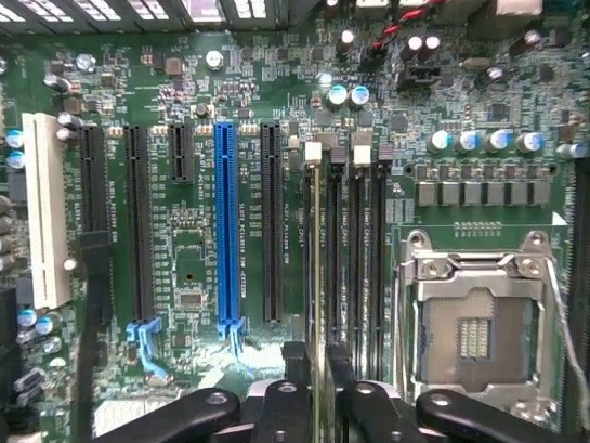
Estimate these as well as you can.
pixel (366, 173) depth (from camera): 0.19m
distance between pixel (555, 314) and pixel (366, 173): 0.11m
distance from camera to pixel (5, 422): 0.18m
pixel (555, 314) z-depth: 0.20m
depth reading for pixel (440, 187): 0.19m
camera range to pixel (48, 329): 0.19m
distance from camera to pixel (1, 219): 0.19m
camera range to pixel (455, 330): 0.20m
